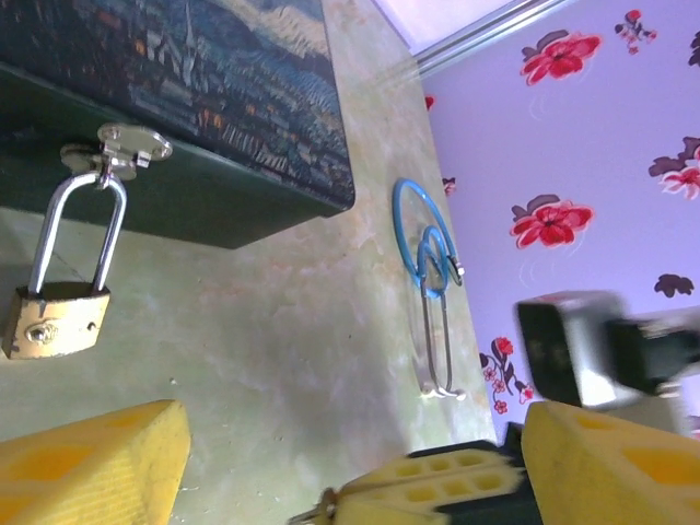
Prompt: Tell me the distance from the viewpoint to the surface at (x=436, y=104).
[A] 81cm
[B] 172cm
Response: A

Prompt: Quick one: depth of the surface at (x=496, y=93)?
[A] 50cm
[B] 75cm
[C] 112cm
[D] 167cm
Response: B

Prompt: what is distance of the surface at (x=319, y=433) to the camera
[A] 29cm
[B] 52cm
Response: A

Prompt: which one closer to camera, the surface at (x=221, y=509) or the surface at (x=488, y=321)?
[A] the surface at (x=488, y=321)
[B] the surface at (x=221, y=509)
Response: B

Prompt: In this picture, how far from the camera is the surface at (x=389, y=125)?
[A] 56cm
[B] 28cm
[C] 111cm
Response: A

Prompt: Along the viewing direction, how far away is the surface at (x=469, y=257)?
[A] 73cm
[B] 108cm
[C] 49cm
[D] 33cm
Response: A

